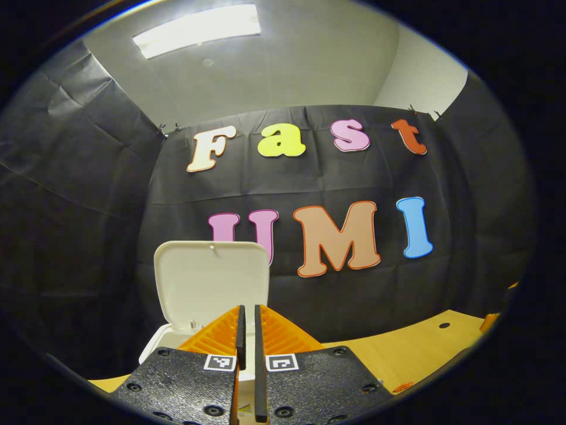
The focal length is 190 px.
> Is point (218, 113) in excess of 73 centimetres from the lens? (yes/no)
Yes.
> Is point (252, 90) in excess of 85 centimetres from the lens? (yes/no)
Yes.
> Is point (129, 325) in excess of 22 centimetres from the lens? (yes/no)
Yes.
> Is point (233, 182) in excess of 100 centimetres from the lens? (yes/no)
No.
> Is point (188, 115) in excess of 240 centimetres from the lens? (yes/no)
No.
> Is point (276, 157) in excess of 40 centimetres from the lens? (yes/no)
Yes.
